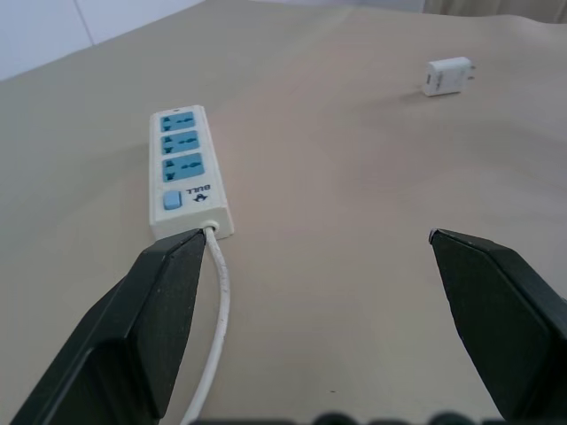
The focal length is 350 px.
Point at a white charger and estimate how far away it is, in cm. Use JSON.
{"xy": [447, 76], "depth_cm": 41.0}
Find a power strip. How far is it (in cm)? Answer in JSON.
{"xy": [184, 172], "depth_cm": 27.4}
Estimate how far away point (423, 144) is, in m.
0.349
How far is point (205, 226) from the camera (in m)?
0.255
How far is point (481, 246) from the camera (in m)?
0.079
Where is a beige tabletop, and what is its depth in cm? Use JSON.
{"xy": [354, 203], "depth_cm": 29.3}
